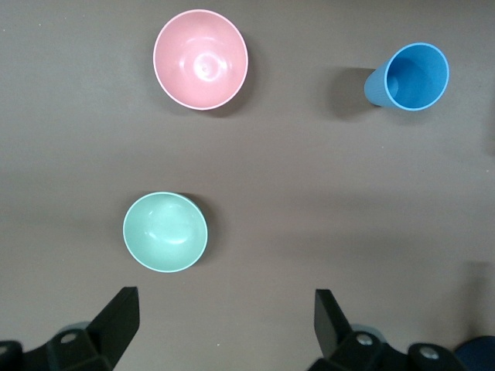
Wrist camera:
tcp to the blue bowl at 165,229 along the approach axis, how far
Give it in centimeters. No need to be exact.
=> Approximately 35 cm.
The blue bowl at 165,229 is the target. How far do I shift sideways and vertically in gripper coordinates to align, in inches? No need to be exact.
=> Left by 5 in, down by 2 in.
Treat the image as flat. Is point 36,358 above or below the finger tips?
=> Below.
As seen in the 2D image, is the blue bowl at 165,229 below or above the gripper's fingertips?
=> Above.
